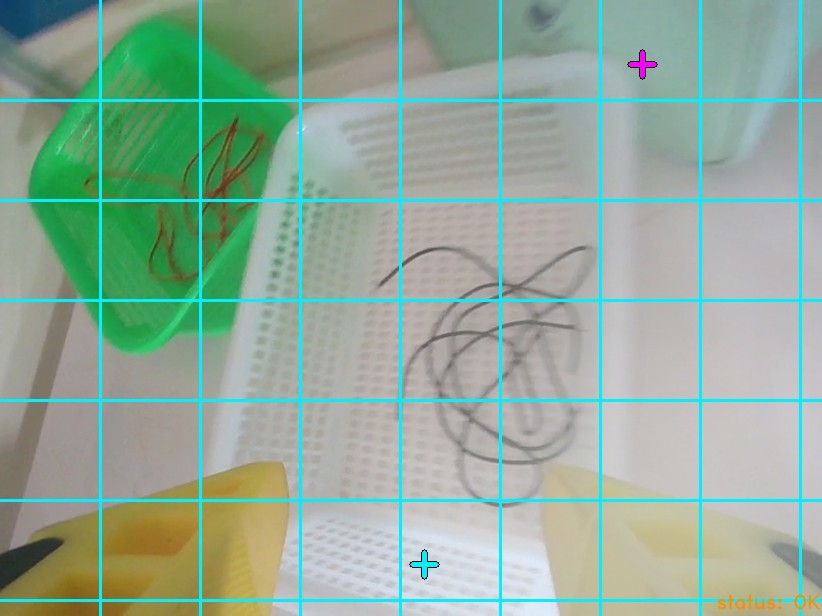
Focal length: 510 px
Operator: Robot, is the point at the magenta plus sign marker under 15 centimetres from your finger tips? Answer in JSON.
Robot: {"value": false}
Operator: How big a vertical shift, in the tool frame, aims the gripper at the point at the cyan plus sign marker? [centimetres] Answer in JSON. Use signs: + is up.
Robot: {"up_cm": -22.3}
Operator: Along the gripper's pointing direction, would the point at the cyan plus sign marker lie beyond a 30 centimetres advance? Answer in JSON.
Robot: {"value": false}
